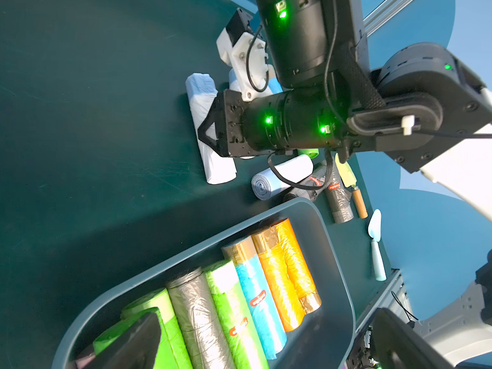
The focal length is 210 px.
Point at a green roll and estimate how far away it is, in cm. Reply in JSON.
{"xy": [238, 327], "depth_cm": 25.0}
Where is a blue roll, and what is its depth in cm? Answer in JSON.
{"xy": [240, 252], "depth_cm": 27.8}
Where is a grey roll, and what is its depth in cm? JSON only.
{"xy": [193, 306], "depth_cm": 22.4}
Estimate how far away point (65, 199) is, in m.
0.213
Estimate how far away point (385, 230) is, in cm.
71.9
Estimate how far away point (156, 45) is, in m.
0.316
